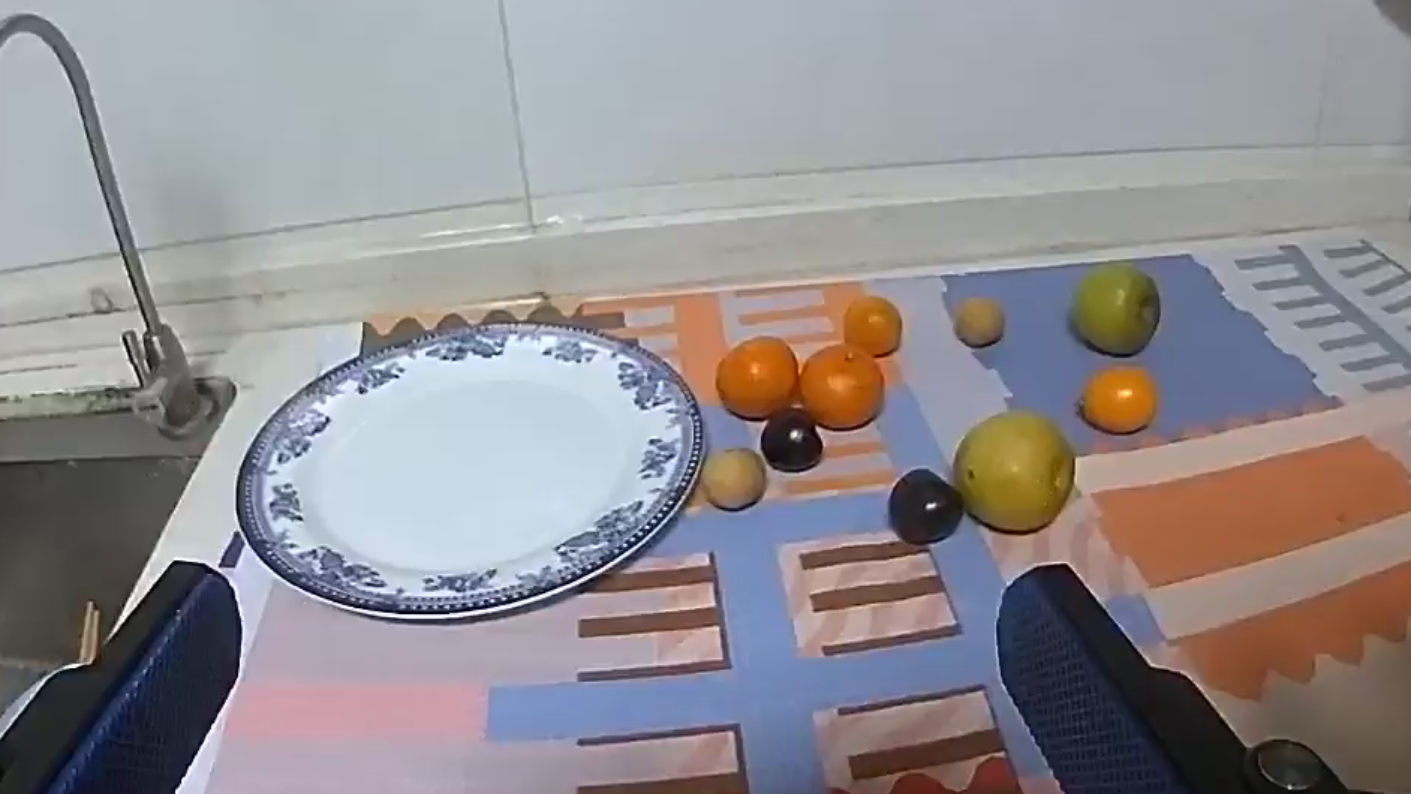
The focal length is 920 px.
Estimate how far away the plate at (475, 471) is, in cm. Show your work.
True size ≈ 21.4 cm
Edges: (238, 507), (702, 438)
Size in pixels = sqrt((702 - 238)^2 + (507 - 438)^2) = 469 px
Depth = focal length * true size / size in pixels = 920 * 21.4 / 469 = 42.0 cm
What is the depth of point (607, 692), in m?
0.301
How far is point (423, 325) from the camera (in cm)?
53.5
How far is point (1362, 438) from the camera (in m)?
0.352
